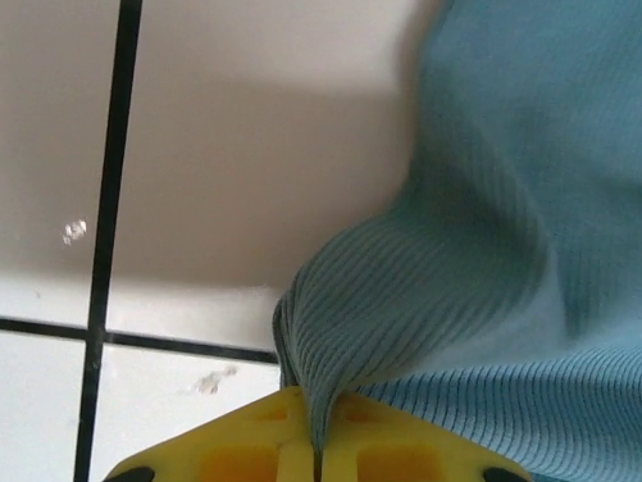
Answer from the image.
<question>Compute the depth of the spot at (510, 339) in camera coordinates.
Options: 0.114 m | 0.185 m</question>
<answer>0.114 m</answer>
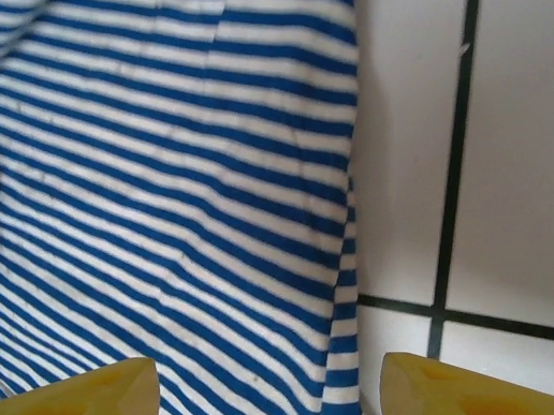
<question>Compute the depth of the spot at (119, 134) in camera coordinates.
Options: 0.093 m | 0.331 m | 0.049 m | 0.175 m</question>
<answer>0.175 m</answer>
